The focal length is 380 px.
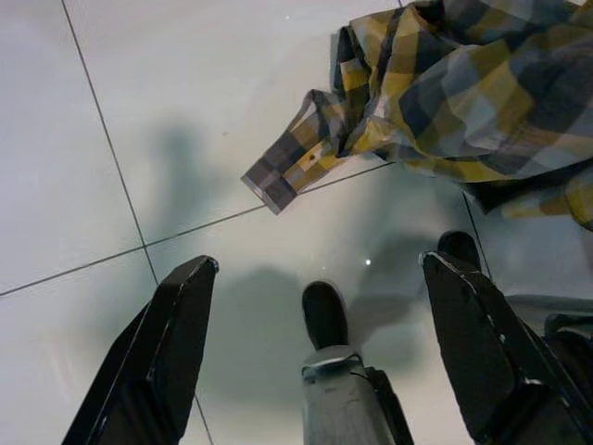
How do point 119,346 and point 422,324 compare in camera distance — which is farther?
point 422,324

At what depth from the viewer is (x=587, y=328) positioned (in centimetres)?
30.1

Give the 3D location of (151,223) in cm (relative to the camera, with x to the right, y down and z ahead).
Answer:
(-26.3, 0.7, 67.1)

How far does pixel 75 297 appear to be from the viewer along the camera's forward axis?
67.9 centimetres

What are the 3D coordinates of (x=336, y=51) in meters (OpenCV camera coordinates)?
(0.066, -0.285, 0.632)

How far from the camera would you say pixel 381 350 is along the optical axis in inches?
25.73

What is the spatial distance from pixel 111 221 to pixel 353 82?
47.7cm

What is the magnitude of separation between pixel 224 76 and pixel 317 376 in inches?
19.95

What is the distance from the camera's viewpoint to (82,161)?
0.649 meters

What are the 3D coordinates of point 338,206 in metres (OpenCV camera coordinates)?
(0.070, -0.024, 0.651)

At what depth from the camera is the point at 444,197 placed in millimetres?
646

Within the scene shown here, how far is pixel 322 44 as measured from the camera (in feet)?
2.043

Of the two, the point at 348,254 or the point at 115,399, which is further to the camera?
the point at 348,254

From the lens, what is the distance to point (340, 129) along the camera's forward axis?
618 mm

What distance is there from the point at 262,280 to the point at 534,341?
1.978 ft

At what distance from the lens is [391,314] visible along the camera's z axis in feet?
2.139

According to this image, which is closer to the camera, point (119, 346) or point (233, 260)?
point (119, 346)

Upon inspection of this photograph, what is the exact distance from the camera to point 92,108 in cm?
65.0

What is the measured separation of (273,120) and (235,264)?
261 mm

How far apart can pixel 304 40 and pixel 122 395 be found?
2.131 ft

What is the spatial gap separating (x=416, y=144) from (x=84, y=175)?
0.552 meters
